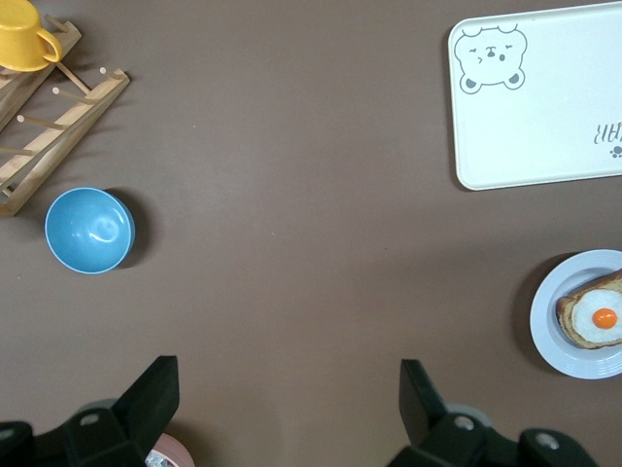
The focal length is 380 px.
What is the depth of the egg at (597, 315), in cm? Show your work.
Real size ≈ 9.0 cm
Endpoints: (597, 289), (597, 342)
Size in pixels = 342 − 289 = 53 px
Depth = focal length × real size ÷ size in pixels = 380 × 9.0 ÷ 53 = 64.5 cm
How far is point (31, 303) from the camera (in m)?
0.649
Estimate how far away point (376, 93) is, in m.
0.606
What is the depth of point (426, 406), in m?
0.116
